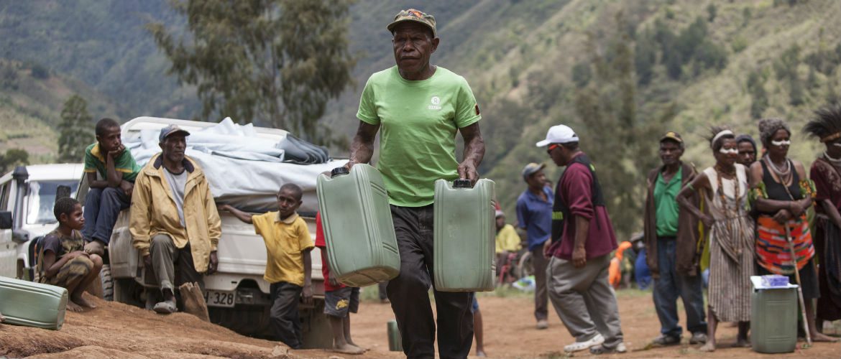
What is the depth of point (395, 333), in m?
10.76
